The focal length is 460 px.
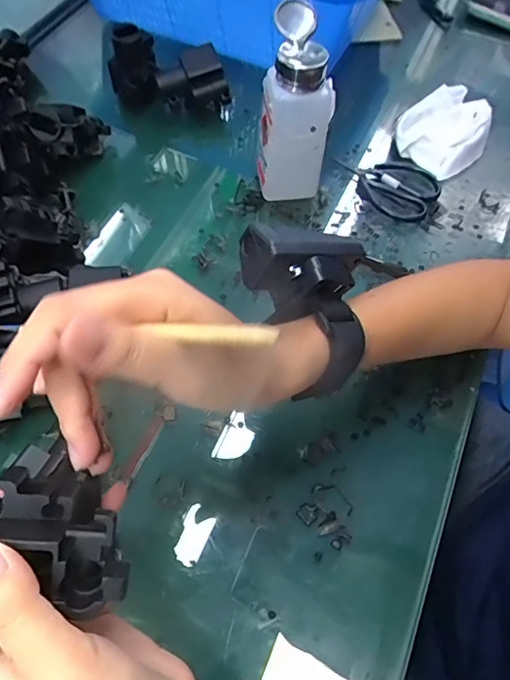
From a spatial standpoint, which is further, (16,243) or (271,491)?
(16,243)

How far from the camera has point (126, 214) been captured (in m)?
0.91

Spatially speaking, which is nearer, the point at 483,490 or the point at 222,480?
the point at 222,480

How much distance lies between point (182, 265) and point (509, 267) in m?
0.27

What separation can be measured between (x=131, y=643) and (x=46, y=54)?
50.10 inches

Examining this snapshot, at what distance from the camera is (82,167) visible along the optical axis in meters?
0.52

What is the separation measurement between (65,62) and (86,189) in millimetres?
766

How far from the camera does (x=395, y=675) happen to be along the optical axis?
27.8cm

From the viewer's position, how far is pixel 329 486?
327 mm

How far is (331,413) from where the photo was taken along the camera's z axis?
0.35m

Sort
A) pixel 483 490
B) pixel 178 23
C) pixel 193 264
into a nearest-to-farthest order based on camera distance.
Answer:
1. pixel 193 264
2. pixel 483 490
3. pixel 178 23

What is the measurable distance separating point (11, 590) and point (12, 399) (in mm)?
64

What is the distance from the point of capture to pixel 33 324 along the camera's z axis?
0.540 ft

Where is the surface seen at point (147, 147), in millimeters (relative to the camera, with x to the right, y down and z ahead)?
(-138, -246, 601)

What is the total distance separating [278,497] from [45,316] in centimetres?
22.1

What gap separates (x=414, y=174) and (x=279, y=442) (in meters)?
0.32

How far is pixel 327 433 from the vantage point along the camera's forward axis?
13.68 inches

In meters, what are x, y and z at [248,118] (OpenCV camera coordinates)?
(-0.008, -0.257, 0.544)

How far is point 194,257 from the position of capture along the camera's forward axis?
0.43 metres

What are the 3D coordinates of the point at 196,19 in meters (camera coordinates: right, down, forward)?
(-0.067, -0.367, 0.542)

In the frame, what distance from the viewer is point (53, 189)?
0.46m

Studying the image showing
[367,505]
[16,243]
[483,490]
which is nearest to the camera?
[367,505]

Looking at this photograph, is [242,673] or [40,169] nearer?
[242,673]
